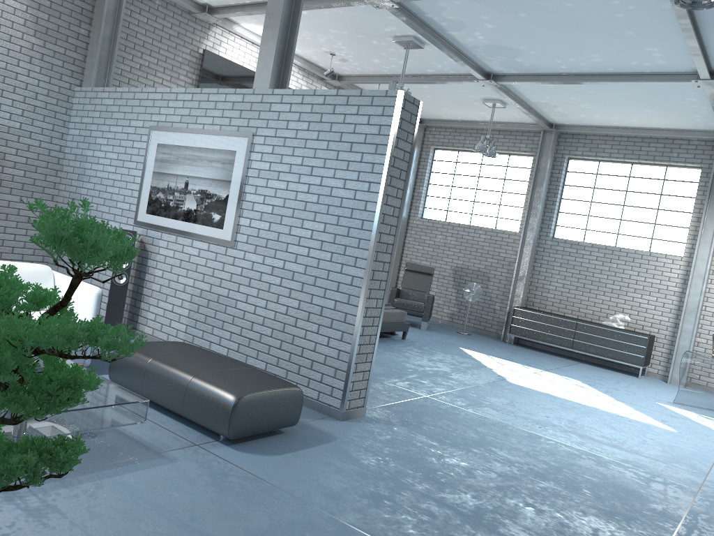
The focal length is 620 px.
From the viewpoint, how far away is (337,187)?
4.83 meters

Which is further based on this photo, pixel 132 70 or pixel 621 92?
pixel 621 92

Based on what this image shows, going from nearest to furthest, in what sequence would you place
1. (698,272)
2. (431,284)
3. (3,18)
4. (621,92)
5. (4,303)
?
(4,303) → (3,18) → (621,92) → (698,272) → (431,284)

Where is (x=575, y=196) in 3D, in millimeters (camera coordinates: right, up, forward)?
(3953, 1292, 11182)

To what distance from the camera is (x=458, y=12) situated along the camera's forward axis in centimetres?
679

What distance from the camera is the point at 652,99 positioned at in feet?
28.2

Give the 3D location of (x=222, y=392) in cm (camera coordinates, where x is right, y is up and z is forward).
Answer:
(-81, -76, 375)

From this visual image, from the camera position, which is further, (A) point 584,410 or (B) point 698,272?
(B) point 698,272

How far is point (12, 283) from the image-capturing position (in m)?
1.44

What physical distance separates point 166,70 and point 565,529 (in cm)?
714

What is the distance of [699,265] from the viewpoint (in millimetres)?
9612

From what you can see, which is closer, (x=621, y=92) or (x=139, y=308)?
(x=139, y=308)

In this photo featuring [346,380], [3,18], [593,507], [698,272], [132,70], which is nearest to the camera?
[593,507]

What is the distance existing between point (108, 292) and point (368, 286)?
10.8ft

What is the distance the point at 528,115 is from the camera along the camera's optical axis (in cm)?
1028

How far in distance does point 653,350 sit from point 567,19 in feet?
19.6

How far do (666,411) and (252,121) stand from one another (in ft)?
19.2

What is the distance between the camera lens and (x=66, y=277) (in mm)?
4911

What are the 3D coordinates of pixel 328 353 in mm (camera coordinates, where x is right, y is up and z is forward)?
(-218, -659, 4774)

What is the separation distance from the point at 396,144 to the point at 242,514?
2.81 metres

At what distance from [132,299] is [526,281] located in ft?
23.7

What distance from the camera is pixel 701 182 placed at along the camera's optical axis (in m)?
9.86

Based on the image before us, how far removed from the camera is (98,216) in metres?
6.70
